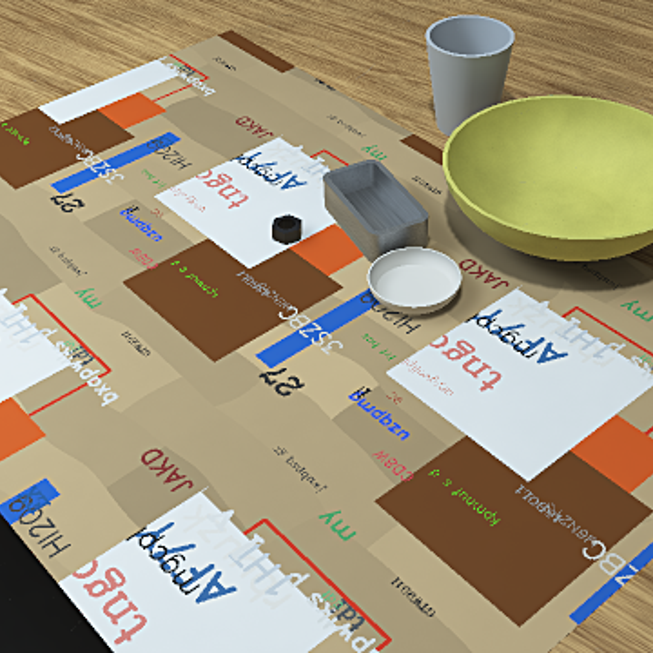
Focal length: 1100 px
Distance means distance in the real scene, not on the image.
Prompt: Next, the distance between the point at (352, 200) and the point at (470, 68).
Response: Approximately 0.13 meters.

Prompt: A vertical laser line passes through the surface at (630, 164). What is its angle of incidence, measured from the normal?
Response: Approximately 41 degrees.

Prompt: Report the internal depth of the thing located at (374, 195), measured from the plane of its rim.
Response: Approximately 0.02 meters.

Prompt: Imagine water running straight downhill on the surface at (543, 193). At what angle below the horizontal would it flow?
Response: Approximately 1 degree.

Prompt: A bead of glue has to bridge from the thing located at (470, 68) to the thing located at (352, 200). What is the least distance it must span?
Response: Approximately 0.09 meters.

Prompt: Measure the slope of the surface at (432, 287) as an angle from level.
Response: Approximately 0 degrees.

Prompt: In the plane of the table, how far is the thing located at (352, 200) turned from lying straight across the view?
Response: Approximately 65 degrees.

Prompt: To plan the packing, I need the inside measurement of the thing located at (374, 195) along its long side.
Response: Approximately 0.07 meters.

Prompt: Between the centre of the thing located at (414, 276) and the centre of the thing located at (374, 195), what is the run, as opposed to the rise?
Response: Approximately 0.08 meters.

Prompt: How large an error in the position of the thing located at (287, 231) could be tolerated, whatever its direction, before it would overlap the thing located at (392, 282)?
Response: Approximately 0.06 meters.

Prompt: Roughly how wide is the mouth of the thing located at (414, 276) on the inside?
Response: Approximately 0.06 meters.

